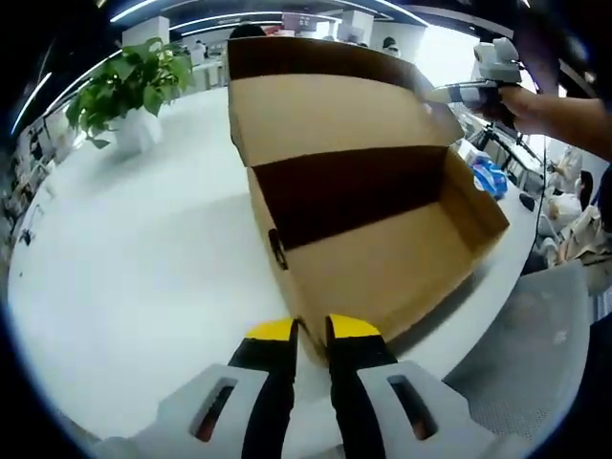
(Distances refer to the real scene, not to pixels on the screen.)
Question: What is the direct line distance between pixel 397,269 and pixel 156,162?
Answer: 498 mm or so.

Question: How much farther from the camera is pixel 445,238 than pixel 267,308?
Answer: It's 59 mm deeper.

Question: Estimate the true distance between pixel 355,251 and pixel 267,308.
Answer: approx 113 mm

